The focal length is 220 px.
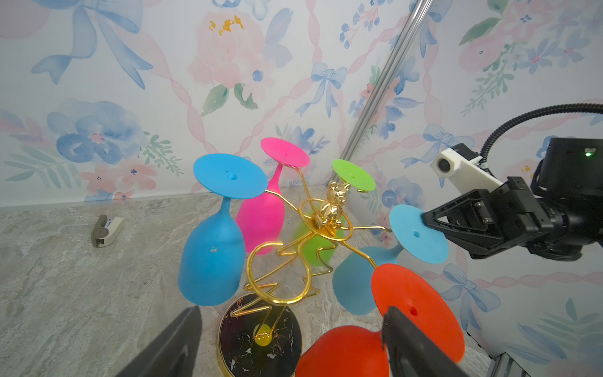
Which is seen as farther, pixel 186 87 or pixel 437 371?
pixel 186 87

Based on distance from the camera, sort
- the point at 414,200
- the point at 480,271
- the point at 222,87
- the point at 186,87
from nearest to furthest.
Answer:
the point at 186,87 < the point at 222,87 < the point at 480,271 < the point at 414,200

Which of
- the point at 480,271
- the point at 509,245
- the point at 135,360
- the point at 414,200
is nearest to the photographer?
the point at 135,360

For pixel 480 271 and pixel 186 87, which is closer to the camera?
pixel 186 87

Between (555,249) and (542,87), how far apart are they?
0.476 m

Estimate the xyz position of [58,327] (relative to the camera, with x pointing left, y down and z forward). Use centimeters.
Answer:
(35.5, 19.0, 30.8)

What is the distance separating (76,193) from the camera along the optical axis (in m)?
0.474

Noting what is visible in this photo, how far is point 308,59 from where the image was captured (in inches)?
24.68

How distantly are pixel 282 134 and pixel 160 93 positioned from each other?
13.88 inches

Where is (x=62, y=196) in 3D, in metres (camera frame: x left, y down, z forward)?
(0.521, 0.016, 0.462)

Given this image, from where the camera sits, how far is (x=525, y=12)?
56.4 cm

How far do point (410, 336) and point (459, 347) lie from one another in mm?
131

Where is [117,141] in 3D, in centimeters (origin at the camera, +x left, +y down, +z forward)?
(40.4, -9.6, 47.2)

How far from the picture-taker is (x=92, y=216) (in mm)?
454

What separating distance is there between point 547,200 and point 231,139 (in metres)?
0.625

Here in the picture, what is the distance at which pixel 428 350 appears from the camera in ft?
0.230

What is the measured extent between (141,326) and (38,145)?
1.229ft

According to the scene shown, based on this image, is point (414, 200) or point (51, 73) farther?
point (414, 200)

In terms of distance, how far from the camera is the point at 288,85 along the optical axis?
63.6 cm

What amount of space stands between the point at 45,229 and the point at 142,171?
196 millimetres

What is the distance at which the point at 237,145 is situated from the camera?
2.143 feet

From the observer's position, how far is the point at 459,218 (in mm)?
302

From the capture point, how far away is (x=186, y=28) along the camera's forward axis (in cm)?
43.6
